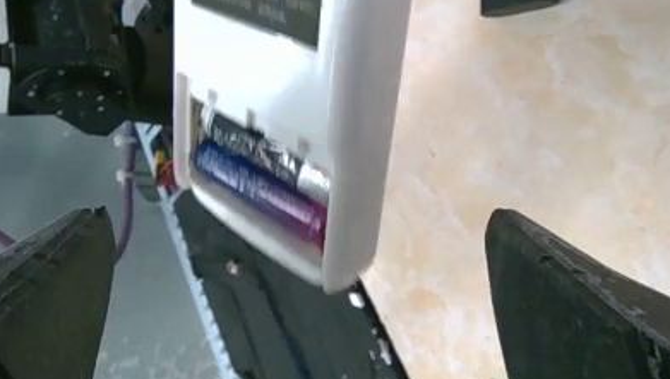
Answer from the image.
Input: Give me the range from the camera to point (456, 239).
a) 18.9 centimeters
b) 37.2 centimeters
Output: b
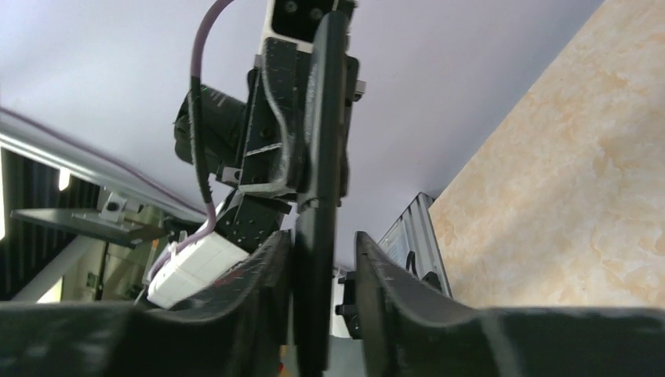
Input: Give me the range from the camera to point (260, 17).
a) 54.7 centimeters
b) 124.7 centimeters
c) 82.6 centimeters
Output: a
